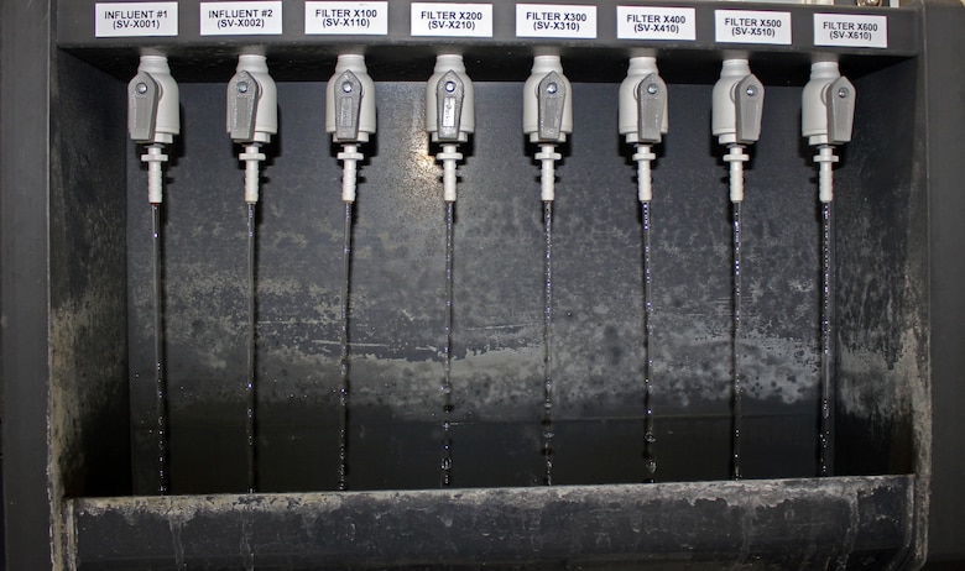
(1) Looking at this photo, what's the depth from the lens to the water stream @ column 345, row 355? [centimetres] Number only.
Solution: 83.0
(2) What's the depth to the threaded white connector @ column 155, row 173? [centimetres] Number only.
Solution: 75.4
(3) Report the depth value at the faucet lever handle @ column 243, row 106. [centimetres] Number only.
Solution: 72.9
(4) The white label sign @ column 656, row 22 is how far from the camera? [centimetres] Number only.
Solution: 73.3
